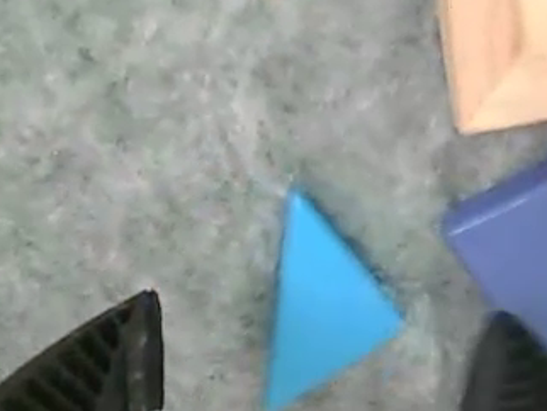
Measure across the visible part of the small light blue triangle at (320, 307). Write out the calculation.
True span ≈ 2.4 cm
Opposite edges: (276, 303), (401, 317)
Span in pixels = √((401 - 276)² + (317 - 303)²) = 126 px
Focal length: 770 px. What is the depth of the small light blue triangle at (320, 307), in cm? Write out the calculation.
Depth = focal length × true span / span in pixels = 770 × 2.4 / 126 = 14.7 cm
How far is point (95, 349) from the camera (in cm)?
11.1
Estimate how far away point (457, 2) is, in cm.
12.0
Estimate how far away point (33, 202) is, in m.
0.153
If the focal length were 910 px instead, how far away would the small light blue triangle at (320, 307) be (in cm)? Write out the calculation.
Depth = focal length × true span / span in pixels = 910 × 2.4 / 126 = 17.3 cm
